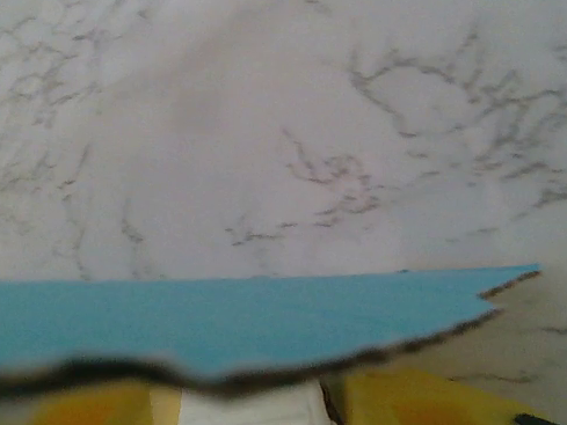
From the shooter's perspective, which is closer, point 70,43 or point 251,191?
point 251,191

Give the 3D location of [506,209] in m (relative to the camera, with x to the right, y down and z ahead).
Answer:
(0.042, -0.001, 0.089)

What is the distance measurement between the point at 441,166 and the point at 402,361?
0.04 metres

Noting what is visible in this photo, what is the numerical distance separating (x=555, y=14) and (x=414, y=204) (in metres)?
0.04

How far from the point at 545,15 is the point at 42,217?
20.8 cm

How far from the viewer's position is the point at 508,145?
9.0cm

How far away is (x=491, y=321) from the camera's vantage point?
8.9cm

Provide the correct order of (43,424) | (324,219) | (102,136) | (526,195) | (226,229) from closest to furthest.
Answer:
(43,424)
(526,195)
(324,219)
(226,229)
(102,136)

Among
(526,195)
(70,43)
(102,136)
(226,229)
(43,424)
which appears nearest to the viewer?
(43,424)

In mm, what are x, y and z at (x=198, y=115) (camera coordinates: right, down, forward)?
(-28, -32, 147)

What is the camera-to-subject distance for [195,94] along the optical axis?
148 mm

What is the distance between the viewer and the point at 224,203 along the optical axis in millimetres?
136

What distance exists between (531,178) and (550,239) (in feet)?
0.04

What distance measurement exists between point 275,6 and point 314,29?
18 mm

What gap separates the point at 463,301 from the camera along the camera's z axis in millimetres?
91

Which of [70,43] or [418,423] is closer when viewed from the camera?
[418,423]

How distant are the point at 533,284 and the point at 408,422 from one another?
0.113 ft

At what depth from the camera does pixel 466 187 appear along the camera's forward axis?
94 millimetres

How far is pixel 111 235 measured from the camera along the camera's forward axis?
17.1cm

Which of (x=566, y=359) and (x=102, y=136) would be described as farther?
(x=102, y=136)

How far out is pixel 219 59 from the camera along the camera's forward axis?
0.468ft

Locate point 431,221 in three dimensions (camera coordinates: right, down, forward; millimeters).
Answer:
(31, 2, 98)

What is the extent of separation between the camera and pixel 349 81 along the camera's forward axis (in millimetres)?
113
